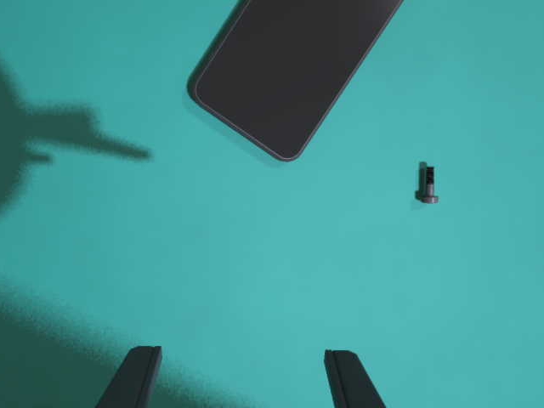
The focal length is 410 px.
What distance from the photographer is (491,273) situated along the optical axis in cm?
26.9

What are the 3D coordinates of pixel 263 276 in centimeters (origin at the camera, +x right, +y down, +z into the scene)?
(-0.6, 4.2, 24.0)

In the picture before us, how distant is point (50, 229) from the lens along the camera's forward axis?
213 mm

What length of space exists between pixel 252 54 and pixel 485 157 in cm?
15.3

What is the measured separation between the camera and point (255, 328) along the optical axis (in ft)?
0.798

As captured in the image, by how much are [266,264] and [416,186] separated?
0.329 ft

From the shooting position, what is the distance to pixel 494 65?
0.250 m

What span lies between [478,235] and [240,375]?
0.169 m

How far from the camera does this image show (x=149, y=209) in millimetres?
222

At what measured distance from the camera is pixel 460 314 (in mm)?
269

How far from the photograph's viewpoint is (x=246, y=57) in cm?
21.3

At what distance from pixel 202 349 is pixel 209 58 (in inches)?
6.43

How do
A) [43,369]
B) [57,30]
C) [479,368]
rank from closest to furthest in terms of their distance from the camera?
1. [57,30]
2. [43,369]
3. [479,368]

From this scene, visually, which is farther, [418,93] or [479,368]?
[479,368]

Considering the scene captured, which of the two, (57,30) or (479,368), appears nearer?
(57,30)

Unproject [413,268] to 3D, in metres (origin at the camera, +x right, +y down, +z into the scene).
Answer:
(0.086, 0.039, 0.258)

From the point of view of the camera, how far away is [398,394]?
0.268 meters
